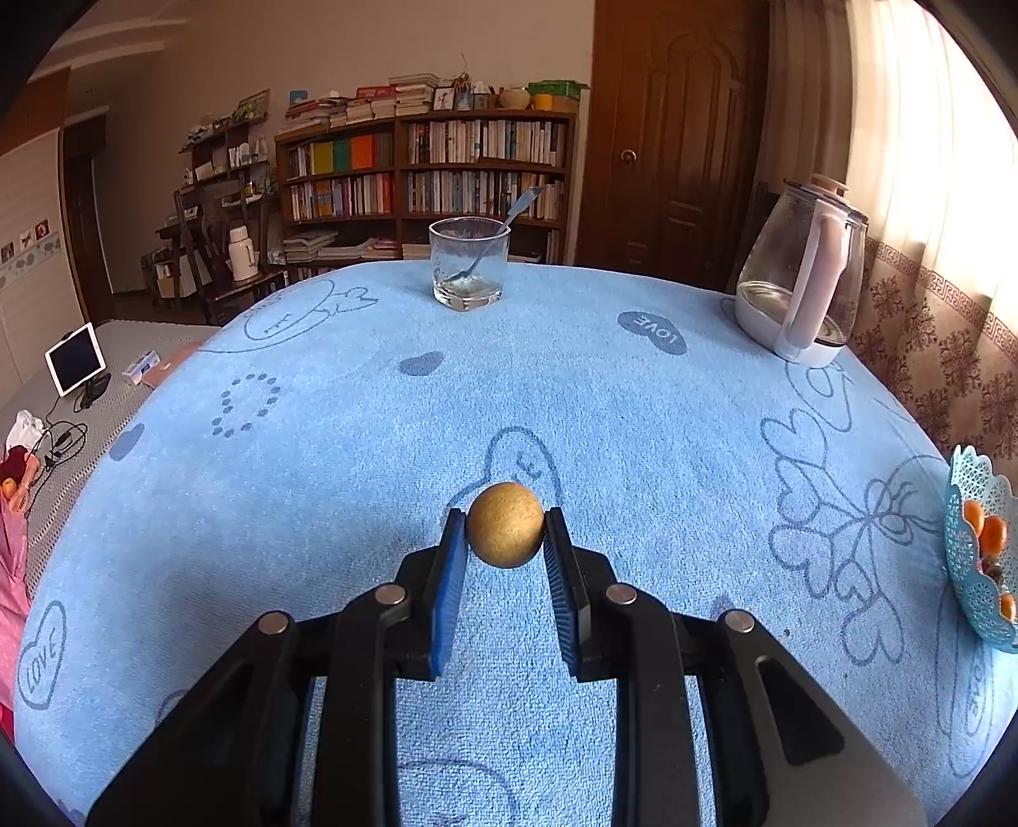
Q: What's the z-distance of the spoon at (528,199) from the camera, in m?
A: Roughly 0.284 m.
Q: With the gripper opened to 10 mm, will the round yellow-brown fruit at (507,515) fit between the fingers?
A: no
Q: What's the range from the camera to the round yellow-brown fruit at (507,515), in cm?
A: The round yellow-brown fruit at (507,515) sits about 11.1 cm away.
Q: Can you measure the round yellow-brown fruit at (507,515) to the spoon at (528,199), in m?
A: approx 0.271 m
